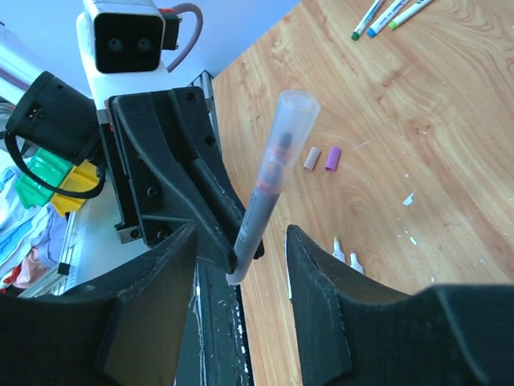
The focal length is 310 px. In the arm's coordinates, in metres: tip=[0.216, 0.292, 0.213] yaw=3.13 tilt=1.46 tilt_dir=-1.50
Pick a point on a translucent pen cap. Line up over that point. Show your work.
Translucent pen cap: pixel (289, 121)
Going straight down, the gripper lands at: (241, 232)
Error right in the image ≈ 0.053 m
Error up in the image ≈ 0.009 m
Image right, in the arm's axes = (cos(yaw), sin(yaw)) = (cos(3.13), sin(3.13)) = (-1.000, 0.012)
Image up, in the arm's axes = (-sin(yaw), cos(yaw)) = (-0.012, -1.000)
Move = error right × image right + error up × image up = 0.053 × (-1.000, 0.012) + 0.009 × (-0.012, -1.000) = (-0.053, -0.008) m
New position = tip + move = (0.216, 0.292) + (-0.053, -0.008) = (0.163, 0.284) m
Length of the move = √((-0.053)² + (-0.008)²) = 0.054 m
Lined up before the move (within 0.02 m)? 0.054 ≥ 0.02, so no
